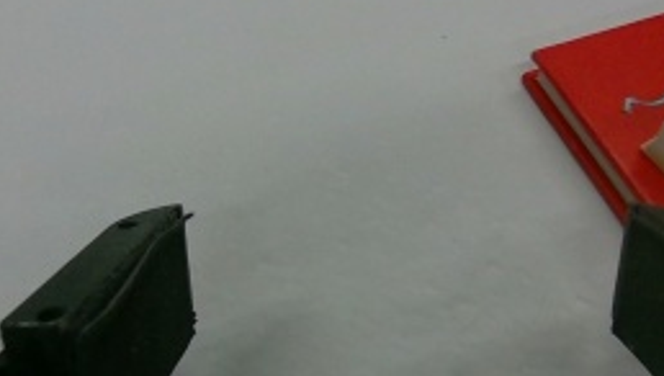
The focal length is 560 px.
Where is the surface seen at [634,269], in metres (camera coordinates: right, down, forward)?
(0.046, 0.012, 0.082)

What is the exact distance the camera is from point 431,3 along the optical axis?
0.551 feet

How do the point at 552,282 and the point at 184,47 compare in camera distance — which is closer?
the point at 552,282

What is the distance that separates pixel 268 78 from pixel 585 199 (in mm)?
88

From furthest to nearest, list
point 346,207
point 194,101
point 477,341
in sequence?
point 194,101 → point 346,207 → point 477,341

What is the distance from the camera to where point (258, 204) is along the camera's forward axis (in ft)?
0.440

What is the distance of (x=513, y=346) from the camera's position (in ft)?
0.358

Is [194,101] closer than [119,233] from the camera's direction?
No

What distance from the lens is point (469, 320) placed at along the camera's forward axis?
113 mm

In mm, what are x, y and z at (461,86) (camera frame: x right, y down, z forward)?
(35, -27, 148)

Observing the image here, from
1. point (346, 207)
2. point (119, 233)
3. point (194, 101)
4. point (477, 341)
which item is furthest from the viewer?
point (194, 101)

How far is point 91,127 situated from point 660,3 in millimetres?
165

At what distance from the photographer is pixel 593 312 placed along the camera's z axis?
0.111 m

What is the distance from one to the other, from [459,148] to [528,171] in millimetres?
18

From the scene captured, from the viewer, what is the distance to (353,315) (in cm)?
11.6

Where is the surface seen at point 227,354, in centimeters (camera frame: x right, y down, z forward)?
(-2.1, 3.4, 11.5)

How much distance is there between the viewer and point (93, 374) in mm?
65

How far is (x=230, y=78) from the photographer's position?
158 millimetres

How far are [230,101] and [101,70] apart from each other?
0.042 meters

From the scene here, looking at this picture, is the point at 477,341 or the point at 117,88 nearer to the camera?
the point at 477,341

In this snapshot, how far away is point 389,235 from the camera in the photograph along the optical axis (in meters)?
0.126
